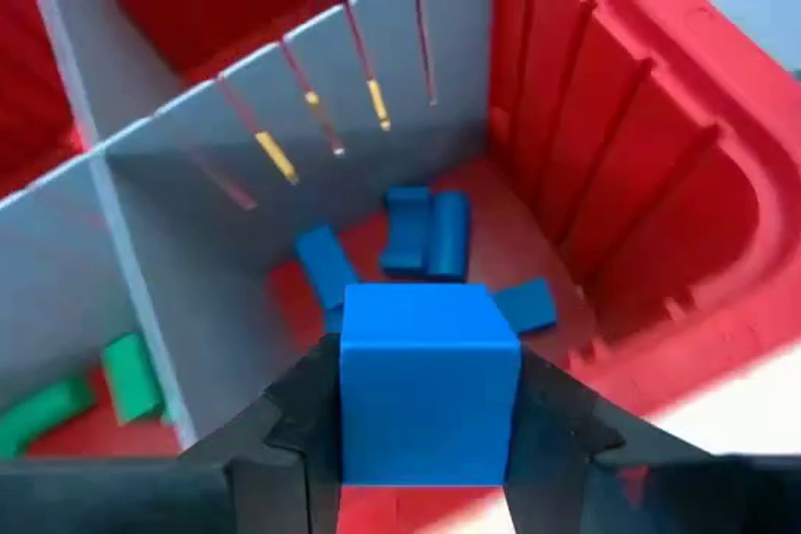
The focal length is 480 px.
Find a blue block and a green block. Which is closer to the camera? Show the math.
Blue block: at (430, 347), depth ≈ 7.9 cm
Green block: at (134, 387), depth ≈ 34.7 cm
Comparison: 7.9 < 34.7
Closer: blue block
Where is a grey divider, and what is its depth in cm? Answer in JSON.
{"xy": [12, 304], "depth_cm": 27.5}
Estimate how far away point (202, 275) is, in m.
0.25
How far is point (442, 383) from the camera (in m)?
0.08
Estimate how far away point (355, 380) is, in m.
0.08
